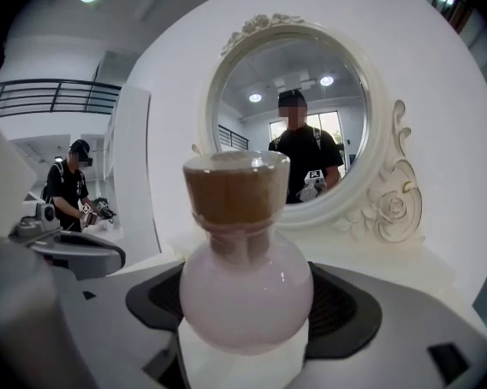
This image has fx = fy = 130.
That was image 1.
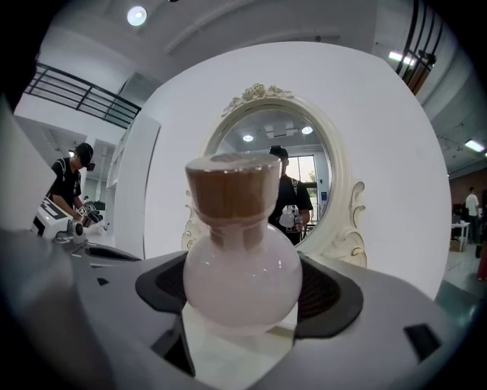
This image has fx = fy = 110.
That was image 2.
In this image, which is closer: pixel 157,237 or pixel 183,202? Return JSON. {"value": "pixel 183,202"}
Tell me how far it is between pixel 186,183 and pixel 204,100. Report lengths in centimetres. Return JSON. {"value_cm": 52.2}
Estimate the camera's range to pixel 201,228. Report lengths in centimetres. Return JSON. {"value_cm": 40.7}
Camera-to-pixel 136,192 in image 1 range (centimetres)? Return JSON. {"value_cm": 76.7}
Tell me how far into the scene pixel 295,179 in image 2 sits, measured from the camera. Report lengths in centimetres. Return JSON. {"value_cm": 33.5}
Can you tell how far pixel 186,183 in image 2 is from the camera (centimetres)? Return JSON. {"value_cm": 50.1}
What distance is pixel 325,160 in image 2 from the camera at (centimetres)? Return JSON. {"value_cm": 30.0}
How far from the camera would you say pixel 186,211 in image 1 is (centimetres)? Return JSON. {"value_cm": 53.6}
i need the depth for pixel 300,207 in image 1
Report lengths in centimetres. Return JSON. {"value_cm": 27.8}
